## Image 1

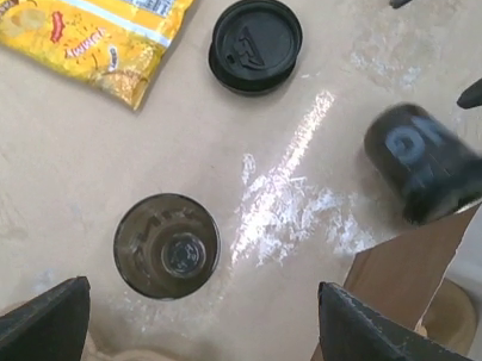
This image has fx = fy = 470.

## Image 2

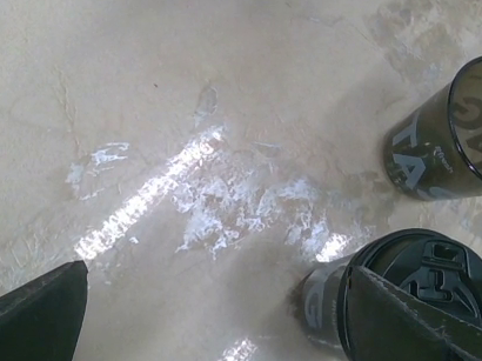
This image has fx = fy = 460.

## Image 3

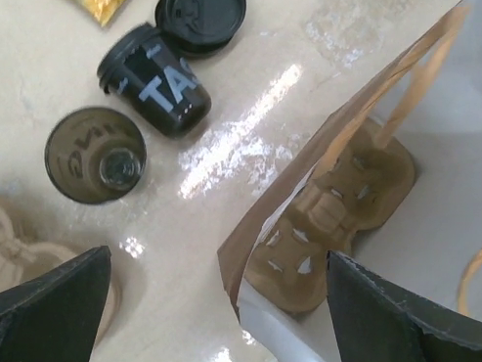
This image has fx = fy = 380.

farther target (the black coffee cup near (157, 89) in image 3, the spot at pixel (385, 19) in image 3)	the spot at pixel (385, 19) in image 3
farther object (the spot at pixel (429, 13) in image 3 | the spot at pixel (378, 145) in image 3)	the spot at pixel (429, 13) in image 3
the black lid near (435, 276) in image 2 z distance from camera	226 millimetres
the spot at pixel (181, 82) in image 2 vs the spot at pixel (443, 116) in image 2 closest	the spot at pixel (443, 116) in image 2
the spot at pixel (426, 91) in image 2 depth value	384 millimetres
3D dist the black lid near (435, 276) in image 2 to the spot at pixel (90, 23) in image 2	267 millimetres
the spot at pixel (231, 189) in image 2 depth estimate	316 millimetres
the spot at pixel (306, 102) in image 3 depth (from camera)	453 millimetres
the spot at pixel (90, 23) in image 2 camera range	313 millimetres
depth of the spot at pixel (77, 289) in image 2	138 millimetres
